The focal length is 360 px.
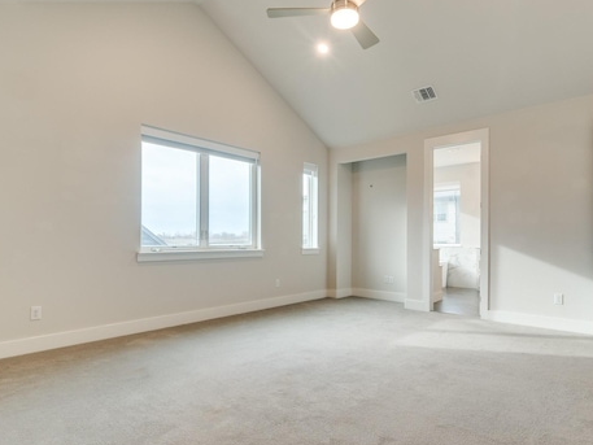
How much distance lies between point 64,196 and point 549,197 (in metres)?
5.23

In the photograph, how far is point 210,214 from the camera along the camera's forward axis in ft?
15.9

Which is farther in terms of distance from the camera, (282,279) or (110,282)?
(282,279)

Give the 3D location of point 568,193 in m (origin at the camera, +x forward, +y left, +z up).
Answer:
(4.06, -3.15, 0.33)

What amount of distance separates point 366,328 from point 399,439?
2.35 metres

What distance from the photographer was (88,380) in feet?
8.66

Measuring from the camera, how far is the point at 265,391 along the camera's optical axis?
94.8 inches

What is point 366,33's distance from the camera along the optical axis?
3.00 meters

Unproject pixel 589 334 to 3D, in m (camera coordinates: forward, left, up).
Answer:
(3.77, -3.22, -1.22)

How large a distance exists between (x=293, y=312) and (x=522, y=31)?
4.17 m

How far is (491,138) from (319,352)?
3.57 metres

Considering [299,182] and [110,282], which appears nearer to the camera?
[110,282]

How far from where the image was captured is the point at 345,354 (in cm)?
317

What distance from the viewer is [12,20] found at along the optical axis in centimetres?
334

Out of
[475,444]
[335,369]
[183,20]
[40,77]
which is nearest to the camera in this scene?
[475,444]

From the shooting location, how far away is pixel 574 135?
13.4ft

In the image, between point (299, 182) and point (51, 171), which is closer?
point (51, 171)

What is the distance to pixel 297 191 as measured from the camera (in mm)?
5898

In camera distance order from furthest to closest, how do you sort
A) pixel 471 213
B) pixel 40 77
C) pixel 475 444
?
pixel 471 213 → pixel 40 77 → pixel 475 444

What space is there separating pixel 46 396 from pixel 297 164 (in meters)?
4.45

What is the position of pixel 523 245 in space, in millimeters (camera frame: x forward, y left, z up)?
(4351, -2812, -292)

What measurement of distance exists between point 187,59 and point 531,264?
4876mm

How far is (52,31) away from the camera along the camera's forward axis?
11.7 ft
